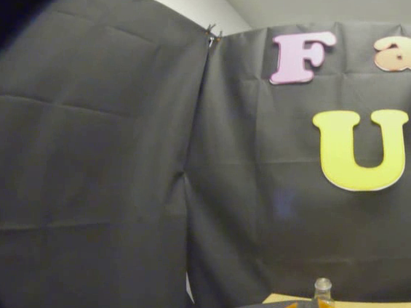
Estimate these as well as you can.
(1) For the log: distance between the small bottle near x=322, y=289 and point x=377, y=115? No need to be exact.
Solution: about 0.67 meters
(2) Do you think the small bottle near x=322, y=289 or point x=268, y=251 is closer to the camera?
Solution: the small bottle near x=322, y=289
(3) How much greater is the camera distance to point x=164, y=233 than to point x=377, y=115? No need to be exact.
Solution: about 0.23 meters
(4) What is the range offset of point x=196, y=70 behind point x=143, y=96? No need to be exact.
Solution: about 0.23 meters
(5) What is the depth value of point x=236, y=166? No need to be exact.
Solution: about 0.89 meters
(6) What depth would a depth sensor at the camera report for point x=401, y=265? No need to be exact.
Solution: about 0.47 meters
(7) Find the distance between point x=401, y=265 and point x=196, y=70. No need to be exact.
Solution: about 1.32 meters
